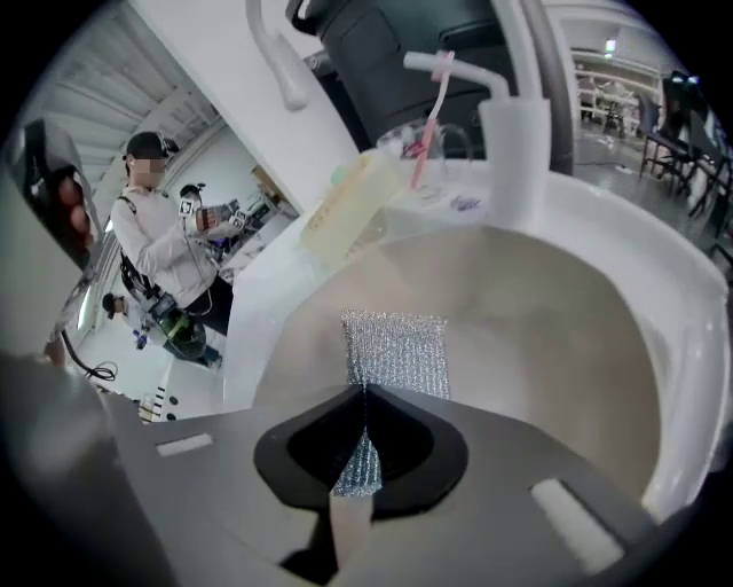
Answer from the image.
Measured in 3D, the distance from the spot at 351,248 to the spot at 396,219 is 9.5 cm.
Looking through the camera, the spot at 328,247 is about 29.0 cm away.
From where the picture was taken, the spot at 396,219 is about 27.0 cm away.
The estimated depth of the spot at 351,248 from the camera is 30.5 cm.
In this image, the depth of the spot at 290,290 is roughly 33.1 cm.
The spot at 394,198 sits 27.1 cm from the camera.
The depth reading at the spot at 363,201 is 27.2 cm.
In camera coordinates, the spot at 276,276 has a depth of 37.0 cm.
